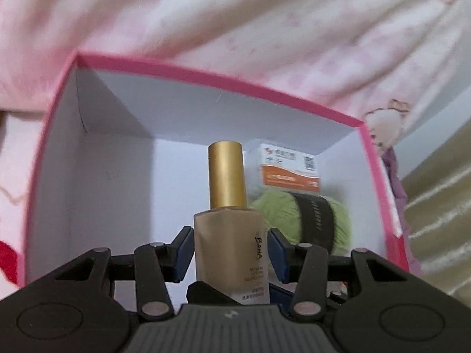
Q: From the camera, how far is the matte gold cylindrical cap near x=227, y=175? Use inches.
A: approx. 6.1 in
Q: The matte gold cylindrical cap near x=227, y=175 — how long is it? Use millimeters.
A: approx. 40 mm
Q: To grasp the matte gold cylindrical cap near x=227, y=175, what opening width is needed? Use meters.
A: approx. 0.021 m
